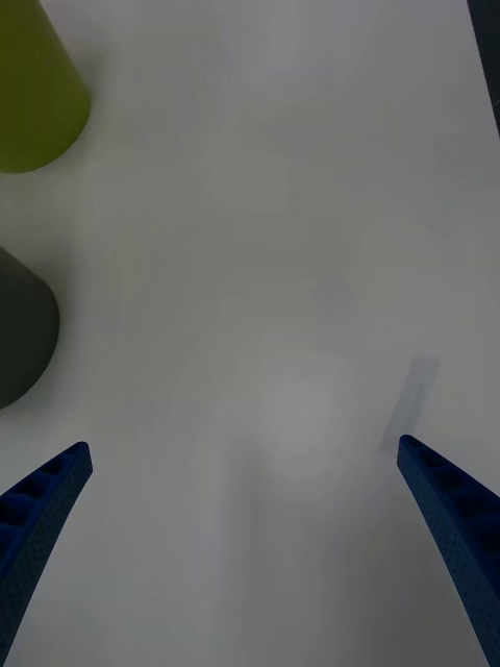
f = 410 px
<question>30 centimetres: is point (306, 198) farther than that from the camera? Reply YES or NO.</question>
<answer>YES</answer>
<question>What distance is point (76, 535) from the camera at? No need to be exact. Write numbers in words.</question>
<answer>Thirty-four centimetres</answer>
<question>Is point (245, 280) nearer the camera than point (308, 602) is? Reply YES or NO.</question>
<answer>NO</answer>
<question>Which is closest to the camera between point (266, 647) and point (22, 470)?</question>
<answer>Point (266, 647)</answer>
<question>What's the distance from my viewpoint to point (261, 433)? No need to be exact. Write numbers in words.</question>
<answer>Thirty-four centimetres</answer>
